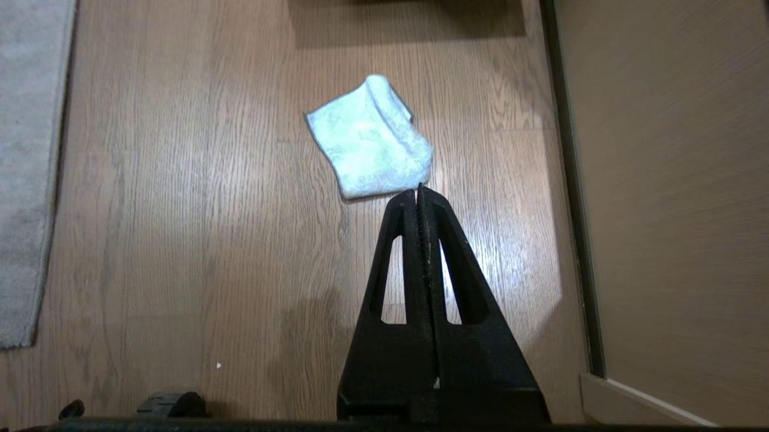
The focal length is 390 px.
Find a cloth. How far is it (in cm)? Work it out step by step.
Position in the image: (377, 152)
Opposite edges: (332, 167), (411, 121)
Size in the image = √((411 - 332)² + (167 - 121)²) = 91 px
Real size ≈ 15.6 cm
Depth = focal length · real size / size in the image = 390 · 15.6 / 91 = 66.9 cm
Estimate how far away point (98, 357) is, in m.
0.63
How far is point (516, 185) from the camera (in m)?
0.67
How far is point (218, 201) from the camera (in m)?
0.67
